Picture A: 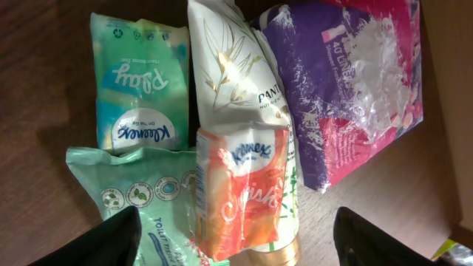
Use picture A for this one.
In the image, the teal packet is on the left.
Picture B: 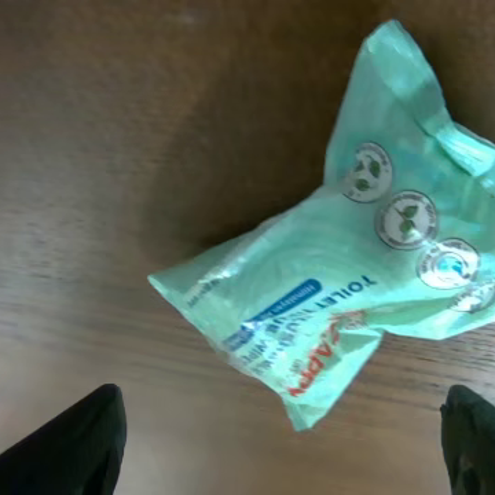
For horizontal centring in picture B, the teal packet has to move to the left.
